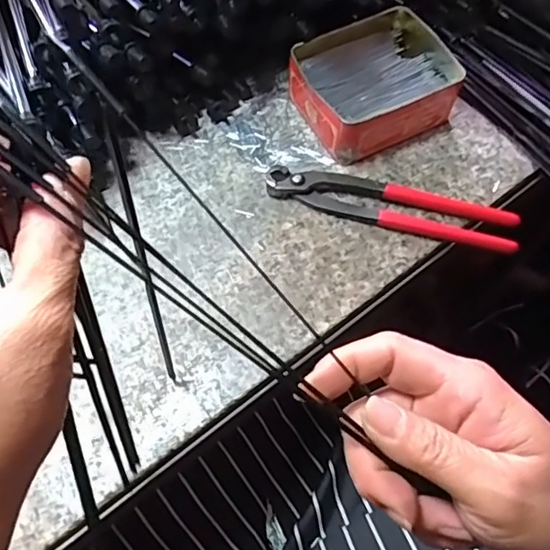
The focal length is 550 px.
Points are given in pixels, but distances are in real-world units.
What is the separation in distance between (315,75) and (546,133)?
0.655 ft

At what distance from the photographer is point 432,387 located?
0.683 feet

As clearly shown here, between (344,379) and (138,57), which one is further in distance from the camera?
(138,57)

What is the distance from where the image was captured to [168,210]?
44.2 cm

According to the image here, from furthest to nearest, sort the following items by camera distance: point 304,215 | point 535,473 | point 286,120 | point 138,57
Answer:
point 286,120 → point 304,215 → point 138,57 → point 535,473

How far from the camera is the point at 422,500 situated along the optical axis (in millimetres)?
215

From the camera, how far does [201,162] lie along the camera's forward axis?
0.465m

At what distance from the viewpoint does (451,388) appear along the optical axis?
20.5 centimetres

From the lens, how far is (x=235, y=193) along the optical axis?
1.480 ft

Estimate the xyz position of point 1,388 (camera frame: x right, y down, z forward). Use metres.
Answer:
(-0.074, 0.031, 0.147)

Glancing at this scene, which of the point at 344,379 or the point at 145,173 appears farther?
the point at 145,173

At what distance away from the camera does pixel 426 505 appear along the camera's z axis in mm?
214

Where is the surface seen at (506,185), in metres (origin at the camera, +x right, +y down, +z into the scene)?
(0.192, -0.074, 0.459)

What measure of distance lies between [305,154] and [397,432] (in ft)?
1.026

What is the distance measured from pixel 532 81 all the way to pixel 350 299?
273mm

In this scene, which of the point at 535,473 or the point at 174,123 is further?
the point at 174,123

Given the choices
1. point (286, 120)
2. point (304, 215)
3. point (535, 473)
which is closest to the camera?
point (535, 473)

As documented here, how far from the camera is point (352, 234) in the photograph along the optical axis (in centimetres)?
43.4

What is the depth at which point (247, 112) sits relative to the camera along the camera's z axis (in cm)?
49.3

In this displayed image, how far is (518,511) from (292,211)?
0.298m

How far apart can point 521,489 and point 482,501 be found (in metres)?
0.014

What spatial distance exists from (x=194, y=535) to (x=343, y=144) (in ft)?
1.228

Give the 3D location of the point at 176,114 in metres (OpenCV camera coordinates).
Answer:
(-0.083, -0.135, 0.465)
